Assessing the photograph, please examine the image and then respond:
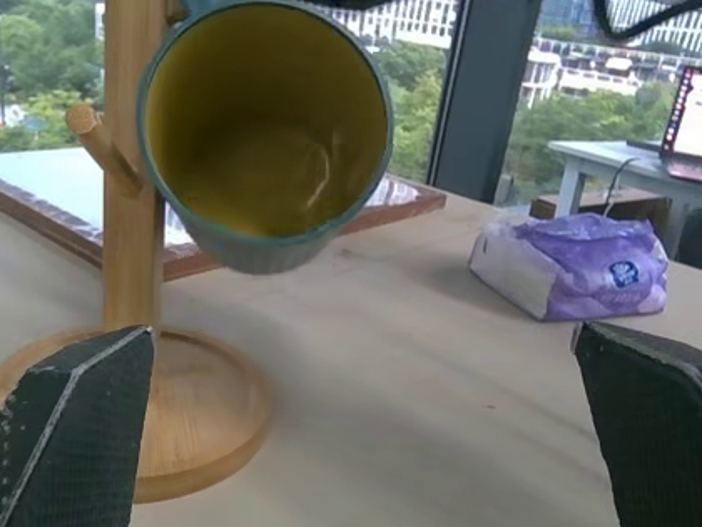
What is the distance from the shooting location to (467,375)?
1.255 feet

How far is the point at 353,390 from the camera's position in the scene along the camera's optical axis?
349 mm

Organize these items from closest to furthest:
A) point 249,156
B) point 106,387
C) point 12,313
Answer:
1. point 106,387
2. point 249,156
3. point 12,313

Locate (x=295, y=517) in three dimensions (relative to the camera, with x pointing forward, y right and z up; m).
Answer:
(0.249, -0.022, -0.099)

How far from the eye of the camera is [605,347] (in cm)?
9.4

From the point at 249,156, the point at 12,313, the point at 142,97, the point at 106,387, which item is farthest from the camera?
the point at 12,313

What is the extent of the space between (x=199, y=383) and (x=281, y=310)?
129 millimetres

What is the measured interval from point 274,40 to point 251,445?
0.164 meters

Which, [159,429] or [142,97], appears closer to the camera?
[142,97]

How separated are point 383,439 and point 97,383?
0.248 metres

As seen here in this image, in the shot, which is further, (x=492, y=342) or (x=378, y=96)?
(x=492, y=342)

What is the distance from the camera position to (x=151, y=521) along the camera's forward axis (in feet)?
0.773

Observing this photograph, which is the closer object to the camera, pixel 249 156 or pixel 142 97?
pixel 142 97

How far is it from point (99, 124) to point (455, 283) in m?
0.370

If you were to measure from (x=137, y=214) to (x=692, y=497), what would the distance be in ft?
0.652

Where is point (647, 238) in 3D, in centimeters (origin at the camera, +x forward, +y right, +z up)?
(48.9, 21.2, 1.7)

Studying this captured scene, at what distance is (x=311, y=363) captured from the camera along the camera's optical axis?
0.371 meters

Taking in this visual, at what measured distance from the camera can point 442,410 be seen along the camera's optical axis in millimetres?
340

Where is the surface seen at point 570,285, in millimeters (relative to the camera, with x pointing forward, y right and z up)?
(467, 151, -16)

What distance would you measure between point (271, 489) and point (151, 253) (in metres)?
0.108

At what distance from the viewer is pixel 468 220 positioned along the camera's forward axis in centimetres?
72.2

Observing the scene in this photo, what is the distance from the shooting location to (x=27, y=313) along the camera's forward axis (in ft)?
1.190

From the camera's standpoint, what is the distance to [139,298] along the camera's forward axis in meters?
0.239
